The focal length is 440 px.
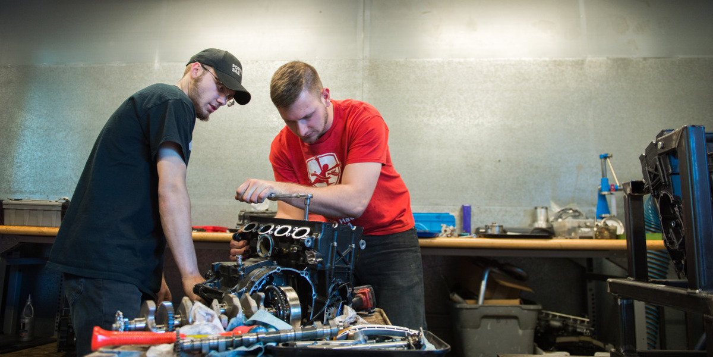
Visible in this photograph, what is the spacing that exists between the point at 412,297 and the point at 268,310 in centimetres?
93

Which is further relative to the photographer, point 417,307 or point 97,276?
point 417,307

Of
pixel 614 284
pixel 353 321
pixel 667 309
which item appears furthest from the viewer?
pixel 667 309

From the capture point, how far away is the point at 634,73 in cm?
349

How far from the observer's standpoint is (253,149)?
3602mm

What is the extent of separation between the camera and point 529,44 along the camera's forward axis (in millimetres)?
3562

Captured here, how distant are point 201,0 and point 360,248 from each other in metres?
3.30

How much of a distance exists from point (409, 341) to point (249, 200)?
68 cm

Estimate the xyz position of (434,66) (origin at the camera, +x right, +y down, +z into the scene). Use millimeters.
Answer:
(641, -914, 3572)

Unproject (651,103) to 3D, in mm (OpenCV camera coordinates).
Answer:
(2346, -593, 3461)

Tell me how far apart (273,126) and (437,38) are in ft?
5.03

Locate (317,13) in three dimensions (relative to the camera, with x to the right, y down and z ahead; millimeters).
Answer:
(-328, -1386, 3672)

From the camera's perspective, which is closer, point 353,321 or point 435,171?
point 353,321

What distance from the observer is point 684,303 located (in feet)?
3.70

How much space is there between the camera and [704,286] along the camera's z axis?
44.2 inches

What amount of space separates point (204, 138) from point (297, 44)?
1111 millimetres

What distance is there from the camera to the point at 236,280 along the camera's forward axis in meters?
1.11

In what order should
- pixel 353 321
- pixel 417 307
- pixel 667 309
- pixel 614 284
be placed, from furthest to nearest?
pixel 667 309 > pixel 417 307 > pixel 614 284 > pixel 353 321

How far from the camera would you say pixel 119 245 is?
4.38 ft

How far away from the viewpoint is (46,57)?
3.80 m

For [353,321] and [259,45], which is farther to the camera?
[259,45]

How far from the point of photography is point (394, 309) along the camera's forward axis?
1.80 m

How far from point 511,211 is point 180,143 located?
2733 mm
